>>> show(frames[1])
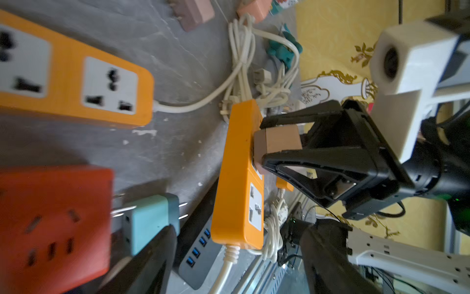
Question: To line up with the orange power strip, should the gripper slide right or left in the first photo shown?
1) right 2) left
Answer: 2

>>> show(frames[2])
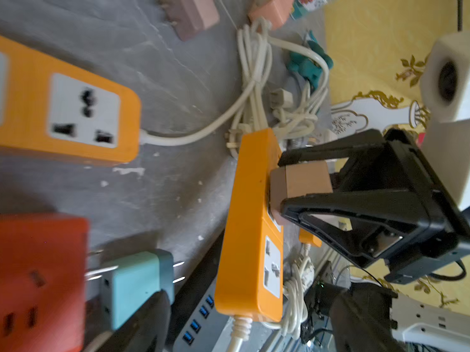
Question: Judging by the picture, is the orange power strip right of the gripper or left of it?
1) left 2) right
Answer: 1

